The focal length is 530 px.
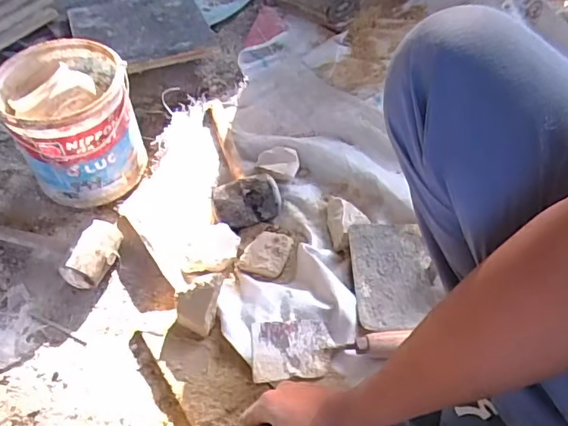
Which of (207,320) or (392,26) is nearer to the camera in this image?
(207,320)

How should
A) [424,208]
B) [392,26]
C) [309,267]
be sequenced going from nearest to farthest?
[424,208], [309,267], [392,26]

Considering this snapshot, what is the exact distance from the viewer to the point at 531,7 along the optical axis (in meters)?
1.074

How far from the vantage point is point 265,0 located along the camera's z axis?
1.100 meters

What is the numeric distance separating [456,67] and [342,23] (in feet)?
2.532

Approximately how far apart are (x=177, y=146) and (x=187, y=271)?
222 mm

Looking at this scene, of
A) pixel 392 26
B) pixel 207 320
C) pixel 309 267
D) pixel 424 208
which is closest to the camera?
pixel 424 208

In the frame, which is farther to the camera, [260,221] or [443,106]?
[260,221]

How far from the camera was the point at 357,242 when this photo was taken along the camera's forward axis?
757mm

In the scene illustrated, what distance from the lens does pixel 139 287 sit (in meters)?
0.751

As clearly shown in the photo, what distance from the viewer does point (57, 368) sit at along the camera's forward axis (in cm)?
68.6

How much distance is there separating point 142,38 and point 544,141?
772 mm

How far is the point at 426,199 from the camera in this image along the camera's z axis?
1.445 ft

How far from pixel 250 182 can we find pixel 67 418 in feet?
1.273

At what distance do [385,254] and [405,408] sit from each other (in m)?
0.335

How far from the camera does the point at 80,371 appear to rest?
688 mm

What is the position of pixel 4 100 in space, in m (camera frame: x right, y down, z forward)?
(-0.391, -0.157, 0.732)

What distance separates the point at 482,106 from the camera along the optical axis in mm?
384

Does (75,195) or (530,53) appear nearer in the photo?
(530,53)

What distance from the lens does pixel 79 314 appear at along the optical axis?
29.00 inches

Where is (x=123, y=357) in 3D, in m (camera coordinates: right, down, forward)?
(-0.210, 0.188, 0.695)

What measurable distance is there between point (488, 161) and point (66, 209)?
0.662 m

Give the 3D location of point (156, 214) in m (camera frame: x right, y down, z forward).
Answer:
(-0.185, 0.001, 0.765)
